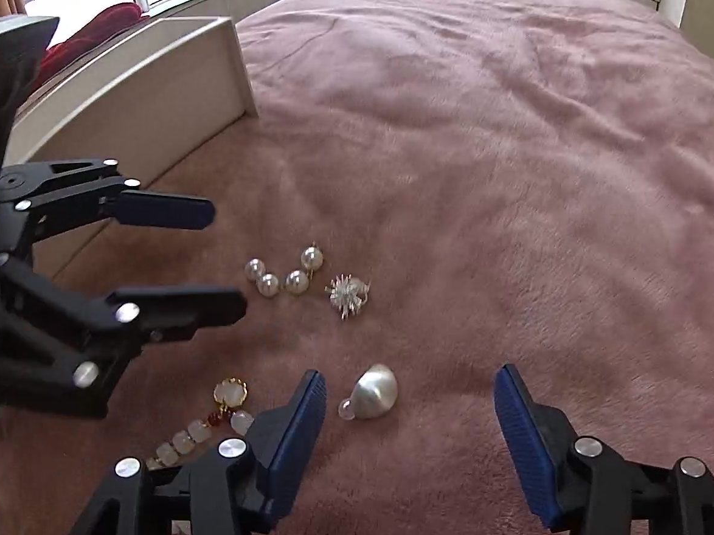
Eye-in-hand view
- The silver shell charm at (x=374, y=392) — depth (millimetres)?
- I'd estimate 143 millimetres.
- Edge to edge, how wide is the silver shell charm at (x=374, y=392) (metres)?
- About 0.017 metres.
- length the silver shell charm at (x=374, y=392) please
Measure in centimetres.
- I'd guess 2.5 centimetres.
